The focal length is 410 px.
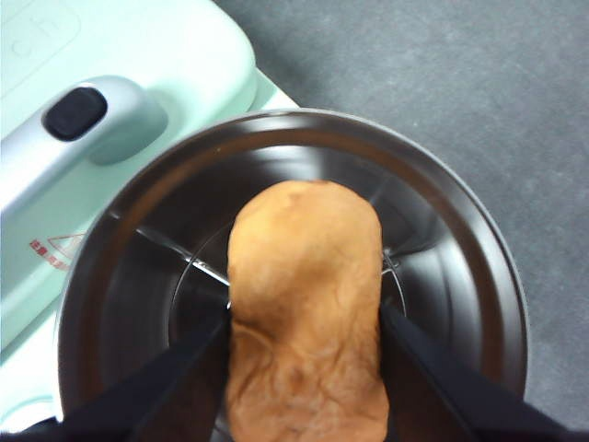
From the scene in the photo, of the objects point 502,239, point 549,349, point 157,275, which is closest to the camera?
point 502,239

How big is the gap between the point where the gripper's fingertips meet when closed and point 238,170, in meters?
0.062

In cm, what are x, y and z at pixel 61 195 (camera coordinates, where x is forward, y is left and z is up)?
(17.6, 10.2, 1.0)

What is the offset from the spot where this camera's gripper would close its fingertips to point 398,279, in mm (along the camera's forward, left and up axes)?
(55, -40, 4)

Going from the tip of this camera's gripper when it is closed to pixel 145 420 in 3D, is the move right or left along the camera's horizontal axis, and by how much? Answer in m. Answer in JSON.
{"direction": "left", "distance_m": 0.027}

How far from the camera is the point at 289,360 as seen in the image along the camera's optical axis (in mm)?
110

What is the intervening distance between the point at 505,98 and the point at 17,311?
0.333 meters

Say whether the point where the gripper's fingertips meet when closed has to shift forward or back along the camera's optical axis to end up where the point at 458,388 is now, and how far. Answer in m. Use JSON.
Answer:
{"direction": "back", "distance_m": 0.046}

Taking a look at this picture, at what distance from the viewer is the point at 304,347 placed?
4.35 inches

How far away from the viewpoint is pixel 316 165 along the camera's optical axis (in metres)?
0.154

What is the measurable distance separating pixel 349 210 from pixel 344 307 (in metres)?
0.028

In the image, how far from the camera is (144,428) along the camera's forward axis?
0.069 m

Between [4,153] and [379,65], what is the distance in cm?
24.3

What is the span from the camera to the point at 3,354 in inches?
7.78

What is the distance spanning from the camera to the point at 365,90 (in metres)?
0.300

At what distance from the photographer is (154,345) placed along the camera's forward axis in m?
0.163

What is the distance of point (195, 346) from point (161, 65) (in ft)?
0.476

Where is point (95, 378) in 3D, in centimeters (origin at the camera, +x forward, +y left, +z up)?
(13.6, 6.7, -5.2)

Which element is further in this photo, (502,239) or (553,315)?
(553,315)

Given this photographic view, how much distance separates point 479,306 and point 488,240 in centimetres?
2.3

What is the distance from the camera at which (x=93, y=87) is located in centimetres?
15.4

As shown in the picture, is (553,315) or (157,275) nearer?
(157,275)

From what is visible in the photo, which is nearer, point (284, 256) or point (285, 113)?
point (284, 256)

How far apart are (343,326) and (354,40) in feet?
0.828

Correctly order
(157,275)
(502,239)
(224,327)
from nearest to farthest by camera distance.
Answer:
(224,327)
(502,239)
(157,275)

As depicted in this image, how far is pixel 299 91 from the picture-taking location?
0.295 meters

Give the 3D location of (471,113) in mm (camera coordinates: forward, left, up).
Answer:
(307, -125, 78)
